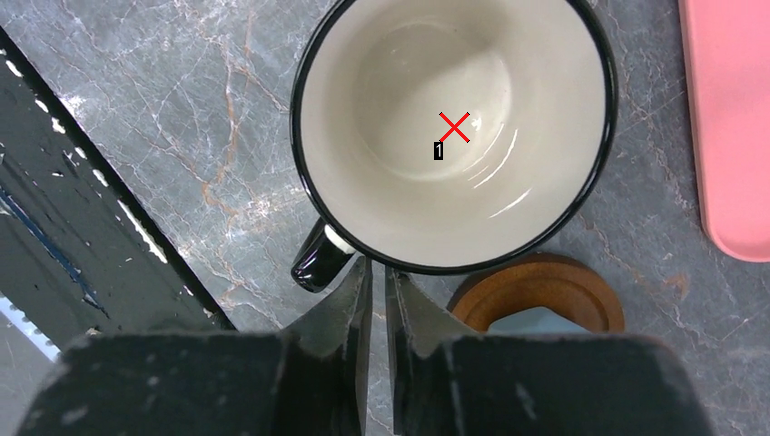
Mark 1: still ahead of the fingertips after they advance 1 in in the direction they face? yes
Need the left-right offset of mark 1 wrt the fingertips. right by 1.4 in
